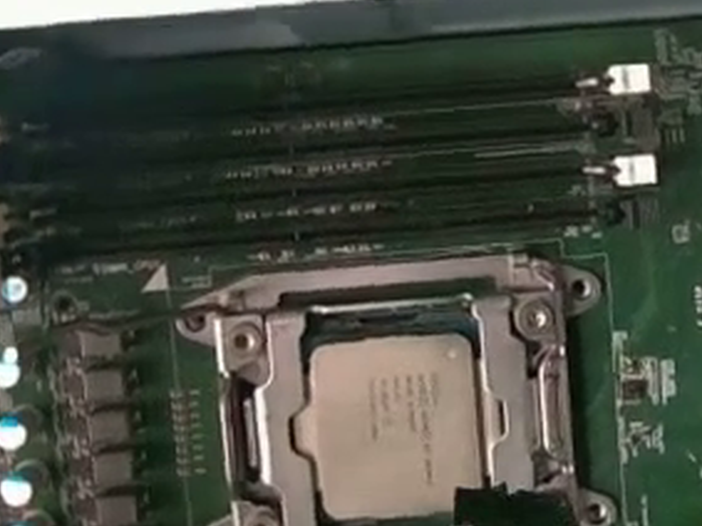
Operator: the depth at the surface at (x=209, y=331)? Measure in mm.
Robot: 251 mm
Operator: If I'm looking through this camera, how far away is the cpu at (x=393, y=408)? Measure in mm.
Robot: 241 mm
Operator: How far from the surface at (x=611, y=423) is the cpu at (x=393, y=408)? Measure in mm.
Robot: 55 mm
